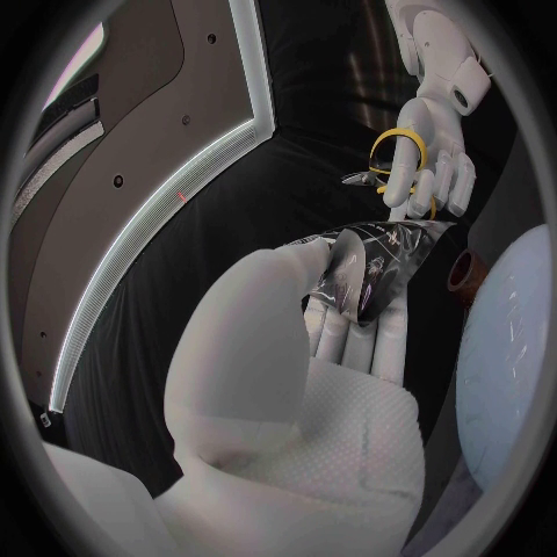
Could you estimate how far the spot at pixel x=295, y=219 is from the camera?
[1] 842mm
[2] 1672mm
-> 1
How far into the scene is the spot at pixel x=246, y=244, counting from the camera?
[1] 359mm
[2] 828mm
[3] 236mm
[4] 545mm
-> 2
Camera-to-spot at pixel x=219, y=240 range?
[1] 1629mm
[2] 871mm
[3] 466mm
-> 2
I want the depth gap: how far behind the spot at pixel x=160, y=382 is the spot at pixel x=194, y=203?
[1] 857mm
[2] 497mm
-> 2
Tell me how far into the scene the spot at pixel x=323, y=131 sits, measured from the camera.
[1] 1005mm
[2] 482mm
-> 1
Quick one: depth of the spot at pixel x=161, y=291?
[1] 800mm
[2] 447mm
-> 1
Not the pixel distance, the real one: how far is the spot at pixel x=246, y=244 from the spot at pixel x=295, y=219?
[1] 35mm
[2] 71mm
[3] 142mm
[4] 285mm
-> 4
